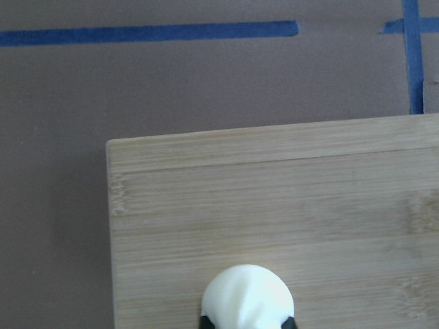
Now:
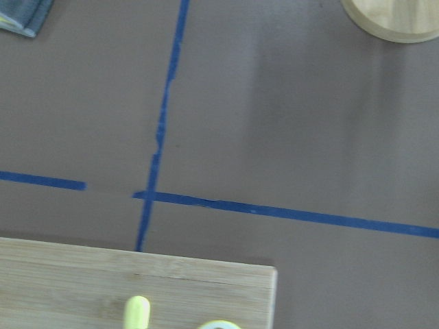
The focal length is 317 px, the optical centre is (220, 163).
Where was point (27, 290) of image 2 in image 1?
[260, 214]
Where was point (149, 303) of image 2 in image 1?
out of view
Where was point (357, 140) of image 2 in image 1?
out of view
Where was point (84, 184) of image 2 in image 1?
[293, 23]
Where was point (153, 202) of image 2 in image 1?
[423, 36]
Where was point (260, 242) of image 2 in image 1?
out of view
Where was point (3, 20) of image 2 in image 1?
out of view
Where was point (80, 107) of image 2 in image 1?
out of view
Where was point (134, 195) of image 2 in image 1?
[385, 29]
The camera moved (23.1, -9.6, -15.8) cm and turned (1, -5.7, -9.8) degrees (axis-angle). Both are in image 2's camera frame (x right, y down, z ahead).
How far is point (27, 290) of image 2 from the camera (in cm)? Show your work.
In image 1: (260, 214)
Lens distortion: small
Corrected for the turn = (260, 214) rotated by (-1, 5.7, 9.8) degrees = (283, 229)
Shift in x = 283 − 27 = 256 px
Pixels from centre = 283 − 220 = 63 px
Depth = (focal length × move right − pixels from centre × move ahead) ÷ shift = (317 × 23.1 − 63 × (-15.8)) ÷ 256 = (7322.7 − (-995.4)) ÷ 256 = 8318.1 ÷ 256 = 32.5 cm
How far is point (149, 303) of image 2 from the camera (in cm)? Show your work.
In image 1: out of view, so can't triangulate
Depth ≈ 31.6 cm
